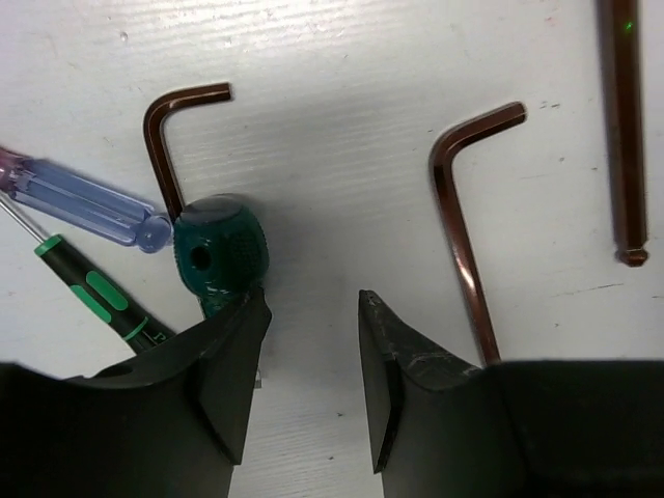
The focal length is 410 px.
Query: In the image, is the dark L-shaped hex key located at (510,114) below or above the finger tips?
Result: Above.
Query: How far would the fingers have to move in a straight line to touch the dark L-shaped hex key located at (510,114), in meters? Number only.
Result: 0.104
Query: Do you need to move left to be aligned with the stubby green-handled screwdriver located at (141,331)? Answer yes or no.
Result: Yes.
